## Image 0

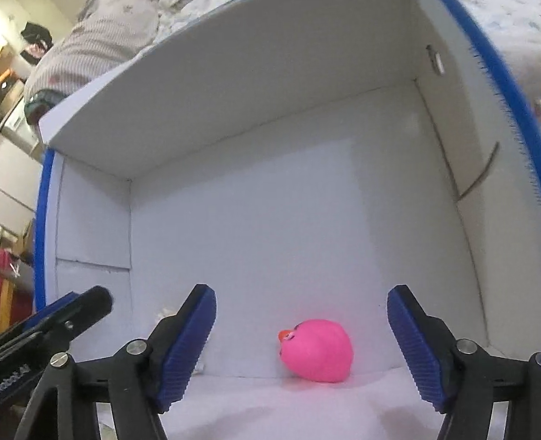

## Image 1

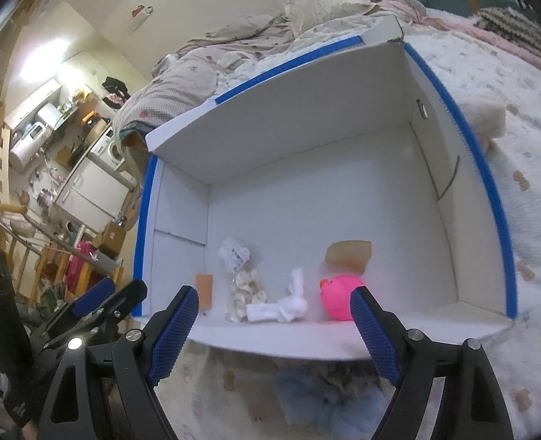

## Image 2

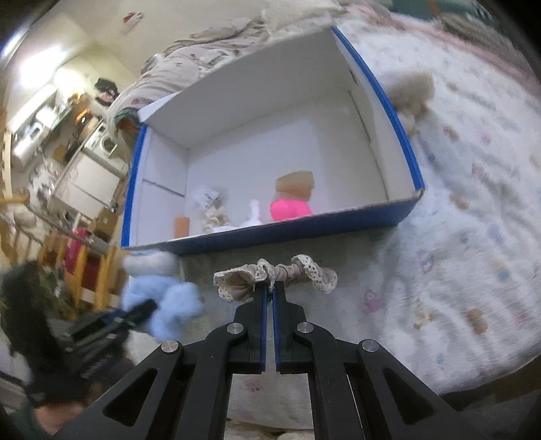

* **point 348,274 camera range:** 20.3 cm
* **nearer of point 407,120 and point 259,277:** point 259,277
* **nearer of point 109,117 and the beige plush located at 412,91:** the beige plush located at 412,91
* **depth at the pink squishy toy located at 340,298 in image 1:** 18.3 cm
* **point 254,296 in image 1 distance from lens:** 25.2 cm
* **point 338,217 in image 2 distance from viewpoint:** 13.8 cm
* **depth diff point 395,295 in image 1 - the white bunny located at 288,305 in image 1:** -3.3 cm
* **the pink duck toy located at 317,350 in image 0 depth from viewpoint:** 16.1 cm
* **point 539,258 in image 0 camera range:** 6.9 cm
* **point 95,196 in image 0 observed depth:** 26.9 cm
